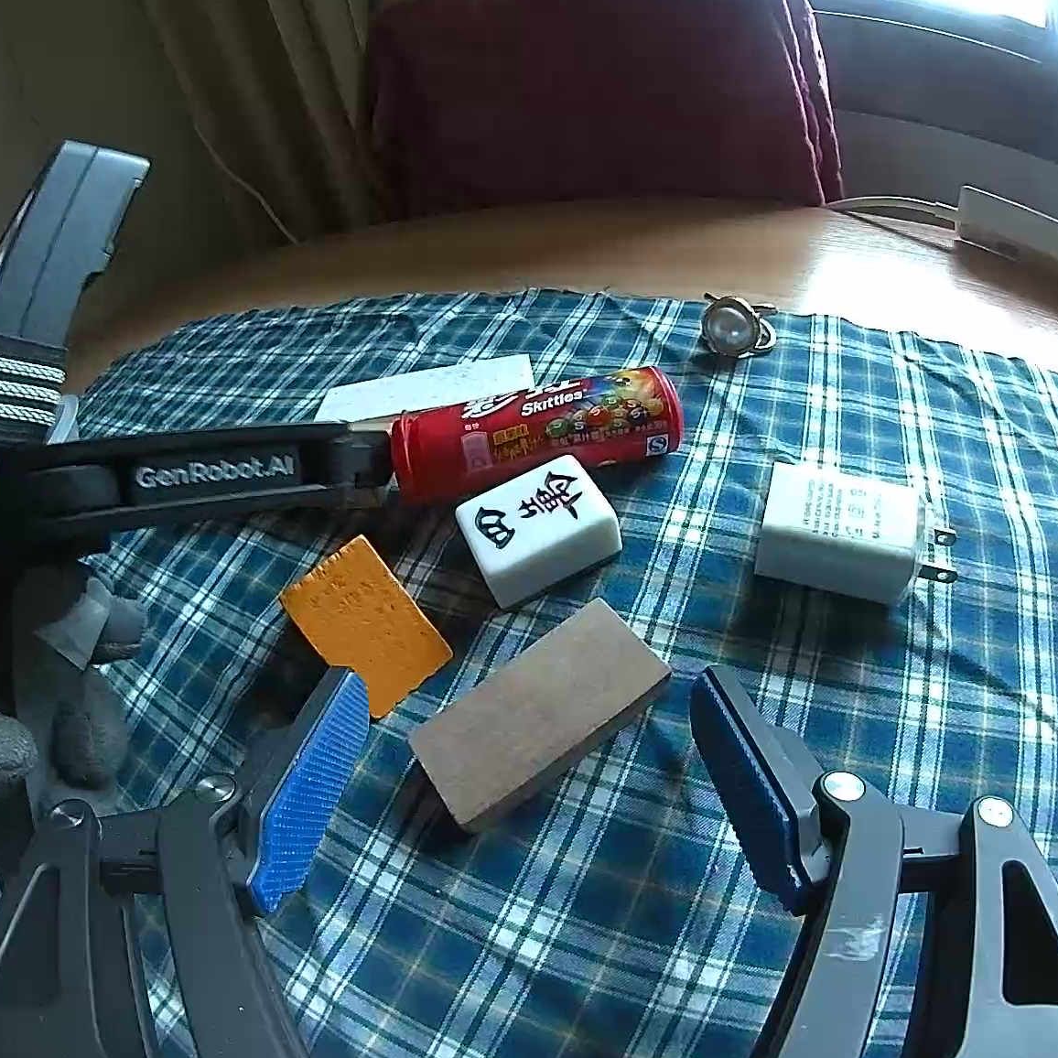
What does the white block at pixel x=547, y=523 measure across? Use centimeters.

The white block at pixel x=547, y=523: about 3.8 cm.

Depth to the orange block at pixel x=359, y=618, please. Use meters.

0.145 m from the camera.

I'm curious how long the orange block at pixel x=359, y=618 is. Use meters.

Looks like 0.042 m.

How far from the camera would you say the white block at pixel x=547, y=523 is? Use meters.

That's 0.151 m.

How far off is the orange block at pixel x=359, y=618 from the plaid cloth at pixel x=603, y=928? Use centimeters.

About 9.9 cm apart.

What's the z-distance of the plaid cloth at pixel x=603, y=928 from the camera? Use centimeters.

Somewhere near 9.8 cm.

